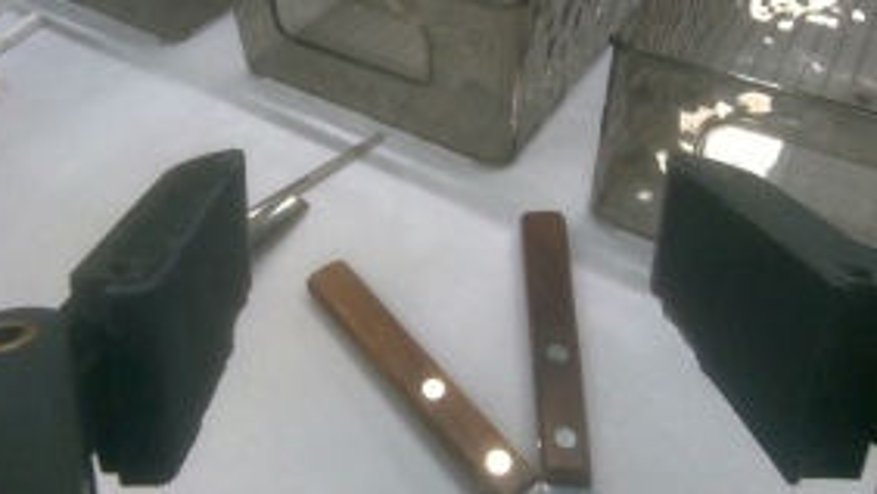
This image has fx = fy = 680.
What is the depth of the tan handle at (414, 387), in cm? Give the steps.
Physical size ≈ 1.4 cm
Edge pixels: (401, 399), (438, 366)
Size in the image = √((438 − 401)² + (399 − 366)²) = 50 px
Depth = focal length × physical size ÷ size in the image = 680 × 1.4 ÷ 50 = 19.0 cm
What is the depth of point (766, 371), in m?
0.074
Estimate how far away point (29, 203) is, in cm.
28.2
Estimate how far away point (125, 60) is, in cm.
36.3
